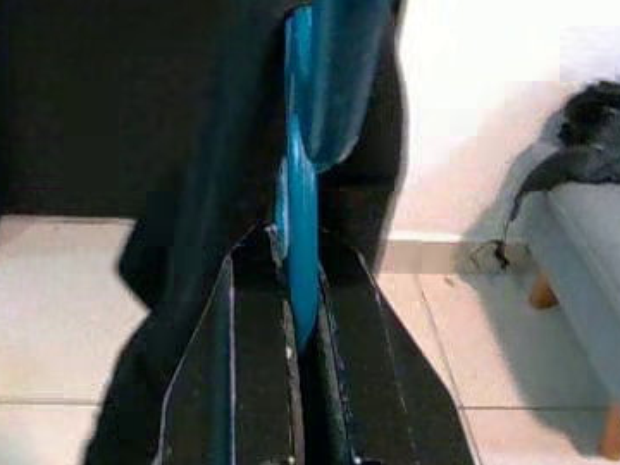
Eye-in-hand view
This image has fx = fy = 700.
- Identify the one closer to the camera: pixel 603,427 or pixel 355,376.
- Pixel 355,376
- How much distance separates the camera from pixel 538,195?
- 122.4 cm
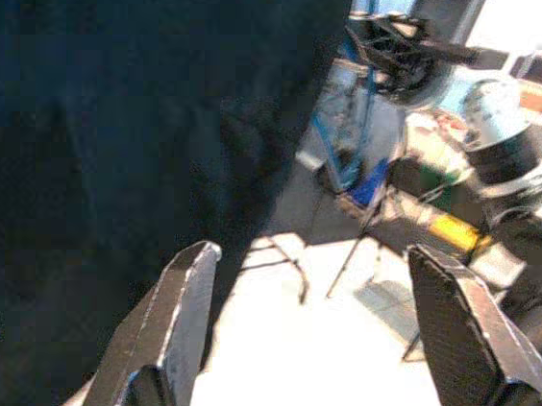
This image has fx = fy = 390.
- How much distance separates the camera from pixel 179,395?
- 7.5 cm
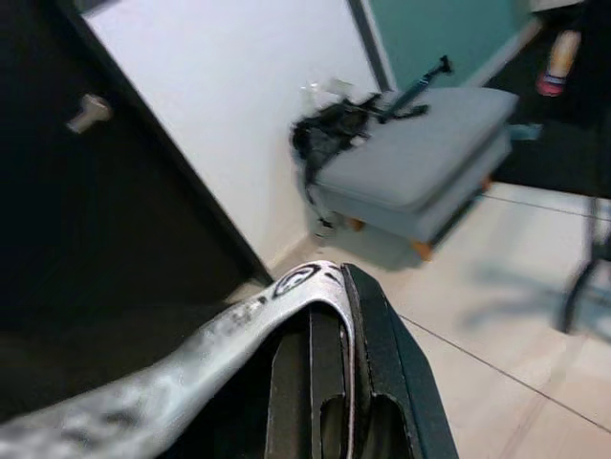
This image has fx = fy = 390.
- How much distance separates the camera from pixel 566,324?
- 87.9 cm
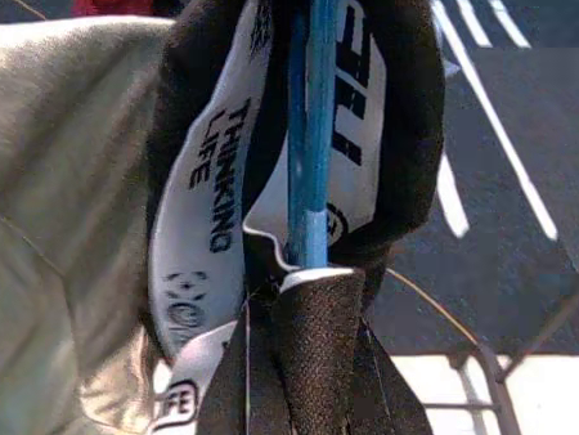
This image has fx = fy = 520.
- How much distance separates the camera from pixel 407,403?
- 7.3 cm
